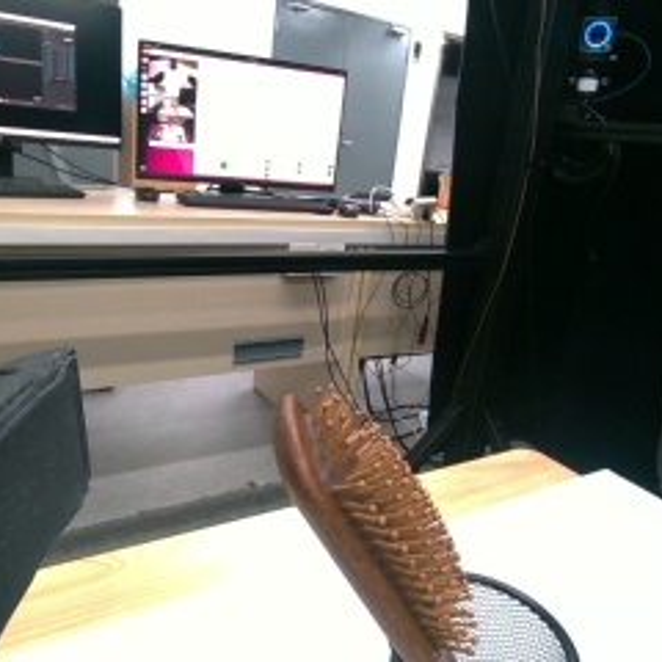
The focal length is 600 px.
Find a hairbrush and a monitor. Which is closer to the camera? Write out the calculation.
Hairbrush: at (359, 495), depth ~ 21.2 cm
Monitor: at (238, 114), depth ~ 170.8 cm
Compare the depths: 21.2 < 170.8
Answer: hairbrush
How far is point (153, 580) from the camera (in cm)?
45.2
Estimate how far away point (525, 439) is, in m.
1.625
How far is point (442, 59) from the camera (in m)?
4.996
